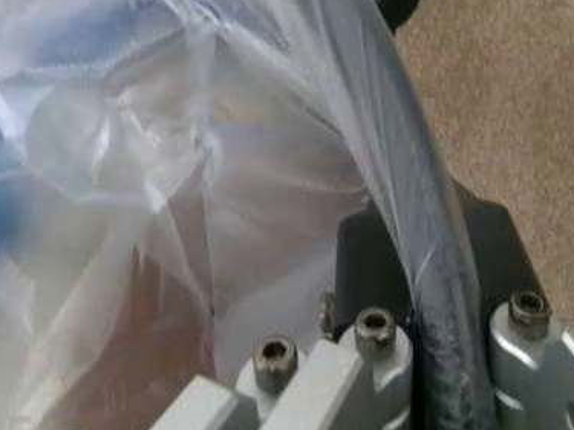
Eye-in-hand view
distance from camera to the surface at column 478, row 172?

About 41.5 cm from the camera.

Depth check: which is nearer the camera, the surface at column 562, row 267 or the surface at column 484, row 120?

Looks like the surface at column 562, row 267.

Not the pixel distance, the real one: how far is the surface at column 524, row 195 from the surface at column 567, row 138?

It comes to 4.7 cm.

